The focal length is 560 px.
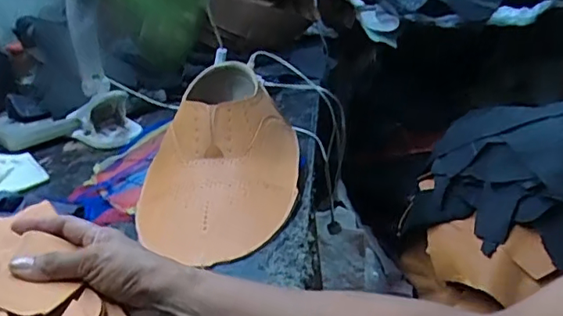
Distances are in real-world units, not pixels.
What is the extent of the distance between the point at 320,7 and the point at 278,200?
732 mm

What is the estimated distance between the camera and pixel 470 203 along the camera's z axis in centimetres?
93.9

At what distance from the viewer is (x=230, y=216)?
608 mm

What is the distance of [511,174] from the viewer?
36.01 inches

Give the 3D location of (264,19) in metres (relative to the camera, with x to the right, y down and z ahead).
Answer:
(-0.035, -0.286, 1.158)

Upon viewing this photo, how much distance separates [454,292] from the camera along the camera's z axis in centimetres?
92.4

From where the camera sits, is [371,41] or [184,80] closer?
[184,80]

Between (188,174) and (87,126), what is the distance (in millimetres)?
316

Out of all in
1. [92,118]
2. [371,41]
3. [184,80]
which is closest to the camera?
[92,118]

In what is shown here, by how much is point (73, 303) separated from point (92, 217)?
0.933 feet

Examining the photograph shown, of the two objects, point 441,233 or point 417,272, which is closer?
point 441,233

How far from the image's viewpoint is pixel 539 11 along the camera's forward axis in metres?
1.368

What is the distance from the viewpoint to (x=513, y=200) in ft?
2.966

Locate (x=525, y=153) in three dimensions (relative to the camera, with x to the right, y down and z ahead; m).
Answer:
(0.405, -0.007, 0.924)

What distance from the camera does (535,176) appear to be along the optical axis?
892 millimetres

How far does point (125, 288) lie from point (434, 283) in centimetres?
75.6

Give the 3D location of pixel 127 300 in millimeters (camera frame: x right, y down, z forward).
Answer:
(-112, 104, 405)

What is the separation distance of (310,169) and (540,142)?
0.440 metres

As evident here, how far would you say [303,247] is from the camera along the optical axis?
1.842ft

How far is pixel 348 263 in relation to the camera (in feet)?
3.985

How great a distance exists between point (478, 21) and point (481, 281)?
76.0 centimetres

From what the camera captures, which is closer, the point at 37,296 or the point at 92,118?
the point at 37,296

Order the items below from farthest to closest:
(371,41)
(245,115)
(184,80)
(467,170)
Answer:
1. (371,41)
2. (184,80)
3. (467,170)
4. (245,115)
